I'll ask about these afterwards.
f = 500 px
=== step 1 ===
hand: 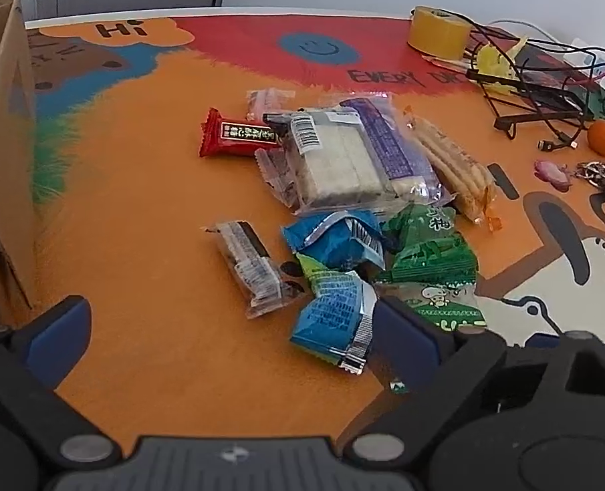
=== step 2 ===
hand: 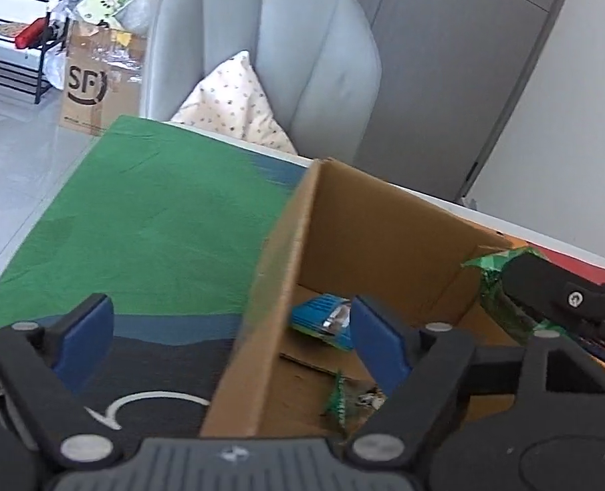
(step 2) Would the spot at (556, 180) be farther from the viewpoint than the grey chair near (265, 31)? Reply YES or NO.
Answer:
YES.
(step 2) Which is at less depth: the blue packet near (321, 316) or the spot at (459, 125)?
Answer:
blue packet near (321, 316)
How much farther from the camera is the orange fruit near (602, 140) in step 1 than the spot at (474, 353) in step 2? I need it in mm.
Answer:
399
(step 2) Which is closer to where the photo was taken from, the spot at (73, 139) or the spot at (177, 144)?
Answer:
spot at (177, 144)
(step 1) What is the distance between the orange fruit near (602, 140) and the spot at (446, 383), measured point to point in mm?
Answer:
543
